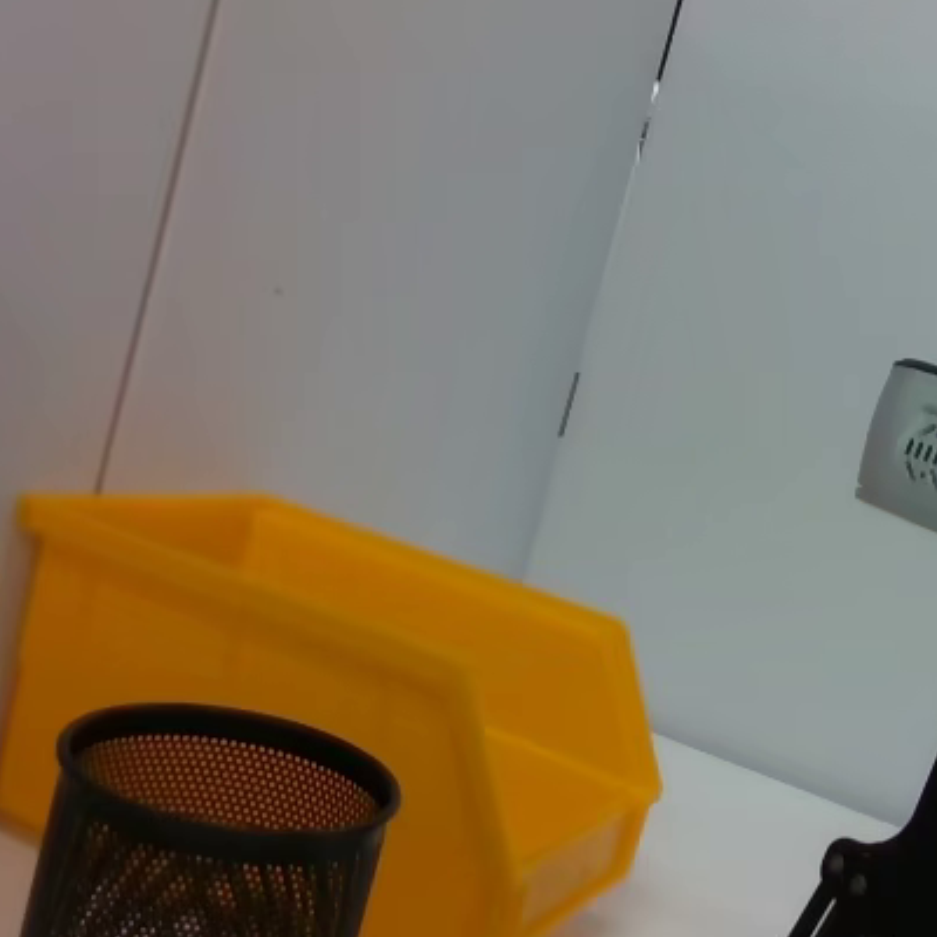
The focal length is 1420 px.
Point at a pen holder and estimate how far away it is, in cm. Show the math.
Pixel: (193, 910)
Endpoints: (38, 860), (359, 927)
Apparent size = √((359 - 38)² + (927 - 860)²) = 328 px
Real size ≈ 7.6 cm
Distance from the camera = focal length × real size / apparent size = 1420 × 7.6 / 328 = 32.9 cm
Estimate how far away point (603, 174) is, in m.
0.87
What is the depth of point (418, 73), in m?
0.65
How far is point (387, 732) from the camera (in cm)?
46.4
